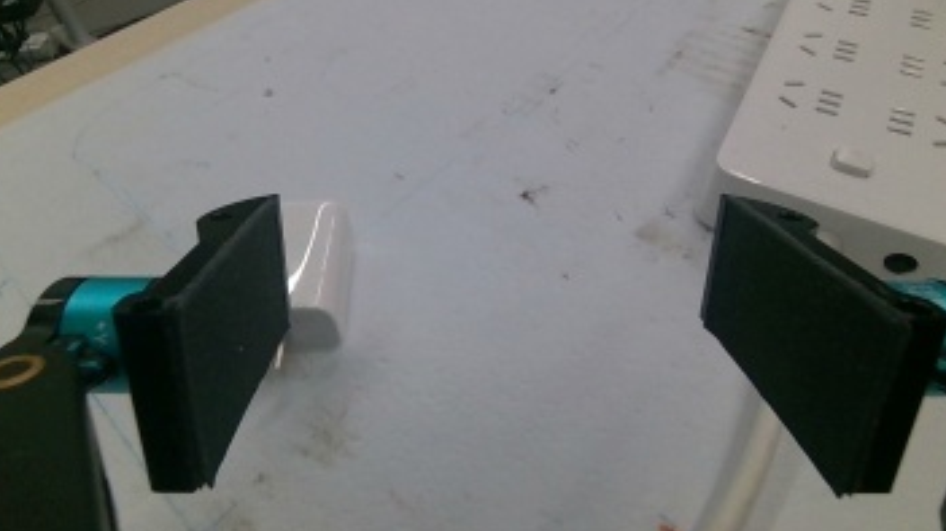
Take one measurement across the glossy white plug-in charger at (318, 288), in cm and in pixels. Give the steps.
True span ~ 5.2 cm
Opposite edges: (318, 203), (318, 349)
Apparent span = 349 - 203 = 146 px
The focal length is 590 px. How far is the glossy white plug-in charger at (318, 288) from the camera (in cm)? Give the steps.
Depth = focal length * true span / apparent span = 590 * 5.2 / 146 = 21.0 cm
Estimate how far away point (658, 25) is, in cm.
33.4
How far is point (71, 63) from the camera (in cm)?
36.0
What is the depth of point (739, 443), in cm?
17.5
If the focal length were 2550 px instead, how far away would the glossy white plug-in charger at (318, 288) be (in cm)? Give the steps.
Depth = focal length * true span / apparent span = 2550 * 5.2 / 146 = 90.8 cm
